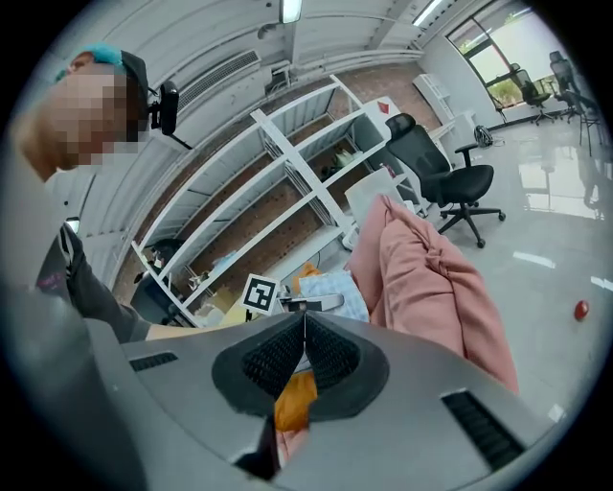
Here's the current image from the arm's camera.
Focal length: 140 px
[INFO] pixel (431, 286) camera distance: 0.15 m.
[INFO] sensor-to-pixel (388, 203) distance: 0.37 m.
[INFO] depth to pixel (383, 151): 1.42 m.
